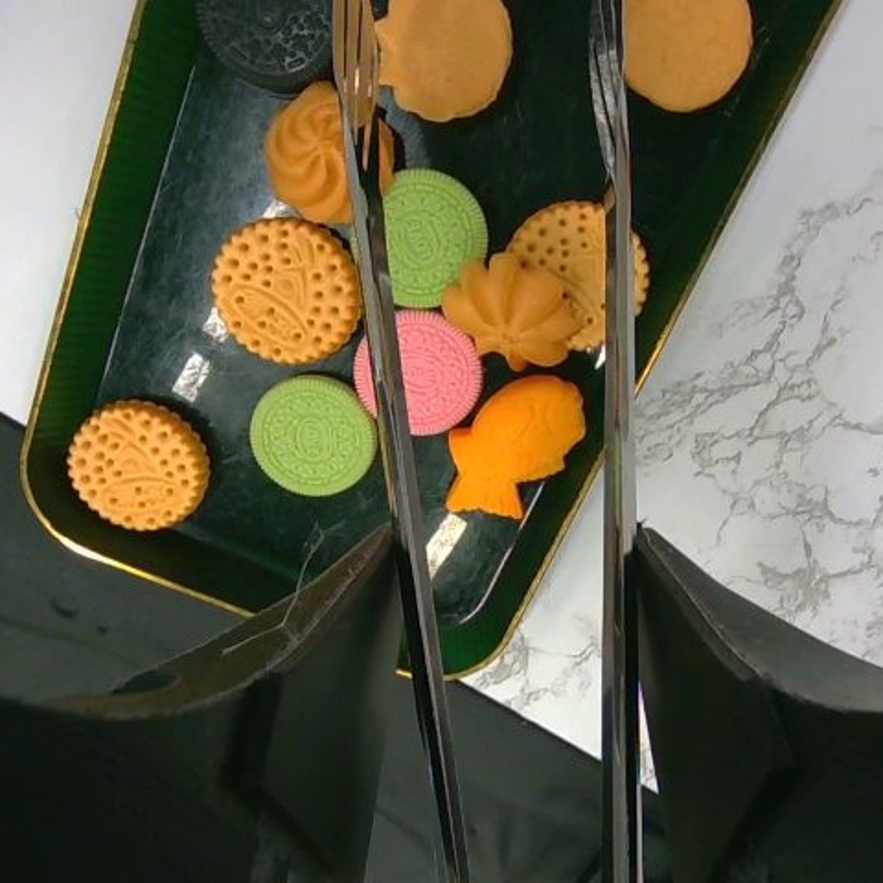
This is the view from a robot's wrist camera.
Operator: Which direction, right or left in the image, do you nudge the round orange cookie at column 282, row 275 to move it nearer the pink cookie at column 438, row 354?
Robot: Right.
Operator: Scanning the gripper right-to-left across the camera view, does it line up with the round orange cookie at column 282, row 275 after or before crossing where it is now?
Robot: After.
